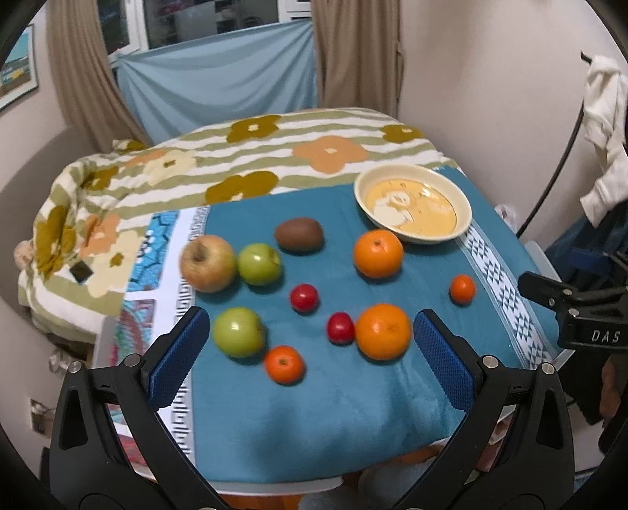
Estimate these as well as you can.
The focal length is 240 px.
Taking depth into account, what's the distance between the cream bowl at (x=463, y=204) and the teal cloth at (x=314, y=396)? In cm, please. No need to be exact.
37
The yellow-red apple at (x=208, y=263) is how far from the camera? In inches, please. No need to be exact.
10
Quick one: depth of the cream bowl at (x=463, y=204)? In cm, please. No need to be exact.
35
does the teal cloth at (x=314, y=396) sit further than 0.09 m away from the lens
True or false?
True.
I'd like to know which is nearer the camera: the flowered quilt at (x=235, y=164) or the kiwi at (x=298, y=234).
kiwi
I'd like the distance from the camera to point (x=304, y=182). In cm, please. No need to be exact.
77
